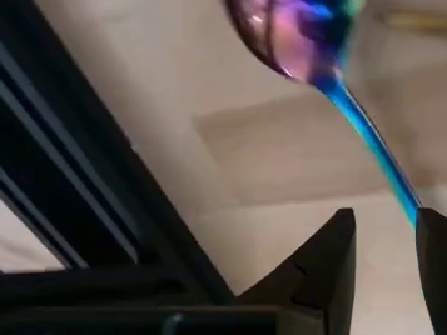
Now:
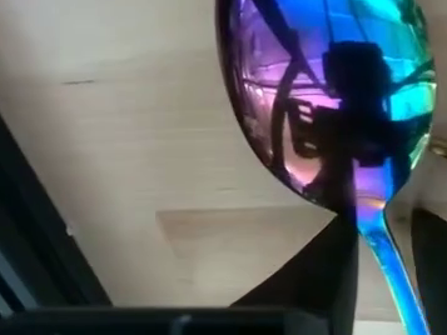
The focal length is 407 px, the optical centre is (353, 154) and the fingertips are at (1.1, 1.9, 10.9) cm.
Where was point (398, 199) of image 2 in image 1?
[366, 75]
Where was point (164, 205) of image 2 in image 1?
[197, 111]
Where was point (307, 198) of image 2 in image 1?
[293, 79]
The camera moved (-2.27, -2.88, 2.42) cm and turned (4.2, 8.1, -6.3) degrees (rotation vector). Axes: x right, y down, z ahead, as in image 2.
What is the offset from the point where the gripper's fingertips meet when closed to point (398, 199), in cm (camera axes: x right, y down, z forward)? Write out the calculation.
Match in image 1: (366, 75)
Lens distortion: small
With the camera's turn undone = (366, 75) rotated by (-4.2, -8.1, 6.3) degrees = (315, 104)
Parallax in y = 104 - 199 = -95 px
Pixels from centre = 104 - 154 = -50 px
Depth = (focal length * move down - pixels from centre * move ahead) / parallax = (407 * (-2.88) - (-50) * 2.42) / (-95) = (-1172.16 - (-121)) / (-95) = -1051.16 / (-95) = 11.1 cm
Right of the camera = (x - centre x) * depth / focal length = (398 - 353) * 11.1 / 407 = 1.2 cm
Down from the camera = (y - centre y) * depth / focal length = (199 - 154) * 11.1 / 407 = 1.2 cm
From the fingertips = (right, down, depth) - fingertips = (1.2, 1.2, 11.1) - (1.1, 1.9, 10.9) = (0.1, -0.7, 0.2) cm
If I closed now, would that point be between the fingertips? yes
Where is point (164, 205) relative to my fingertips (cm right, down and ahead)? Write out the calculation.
Match in image 1: (197, 111)
Lens distortion: small
With the camera's turn undone = (197, 111) rotated by (-4.2, -8.1, 6.3) degrees = (133, 118)
Parallax in y = 118 - 205 = -87 px
Pixels from centre = 118 - 154 = -36 px
Depth = (focal length * move down - pixels from centre * move ahead) / parallax = (407 * (-2.88) - (-36) * 2.42) / (-87) = (-1172.16 - (-87.12)) / (-87) = -1085.04 / (-87) = 12.5 cm
Right of the camera = (x - centre x) * depth / focal length = (164 - 353) * 12.5 / 407 = -5.8 cm
Down from the camera = (y - centre y) * depth / focal length = (205 - 154) * 12.5 / 407 = 1.6 cm
From the fingertips = (right, down, depth) - fingertips = (-5.8, 1.6, 12.5) - (1.1, 1.9, 10.9) = (-6.9, -0.3, 1.6) cm
If I closed now, would that point be between the fingertips? no
